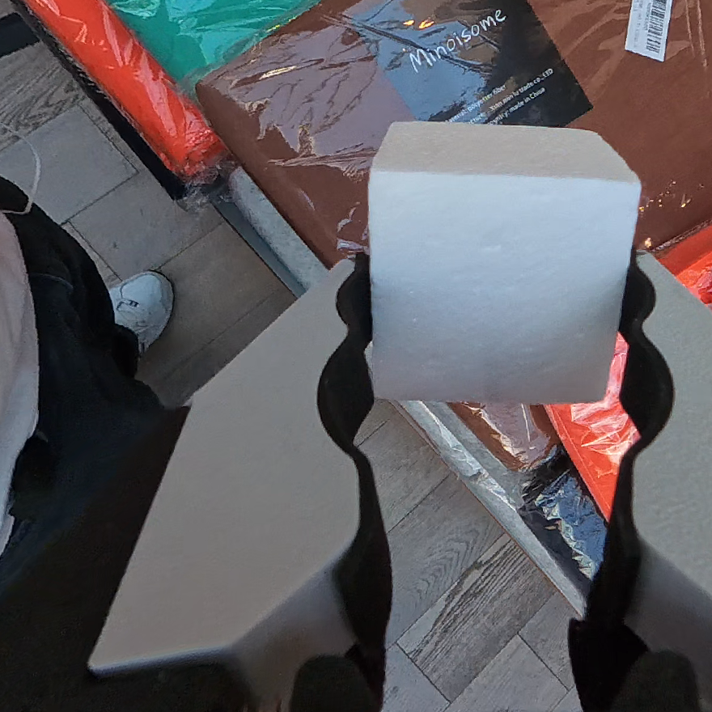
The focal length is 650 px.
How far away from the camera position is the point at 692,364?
0.090 meters

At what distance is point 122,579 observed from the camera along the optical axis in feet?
0.255

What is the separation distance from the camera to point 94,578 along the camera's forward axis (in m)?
0.079

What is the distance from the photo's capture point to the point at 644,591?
6.7cm

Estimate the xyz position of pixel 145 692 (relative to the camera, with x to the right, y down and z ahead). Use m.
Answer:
(-0.017, 0.030, 0.067)

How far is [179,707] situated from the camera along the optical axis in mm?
65

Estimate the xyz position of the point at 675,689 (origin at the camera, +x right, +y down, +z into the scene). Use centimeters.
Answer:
(2.9, 3.0, 5.5)

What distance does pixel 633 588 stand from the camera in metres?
0.068

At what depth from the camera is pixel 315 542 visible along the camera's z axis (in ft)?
0.252

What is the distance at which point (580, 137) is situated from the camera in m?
0.129

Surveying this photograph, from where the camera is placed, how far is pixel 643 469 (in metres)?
0.076
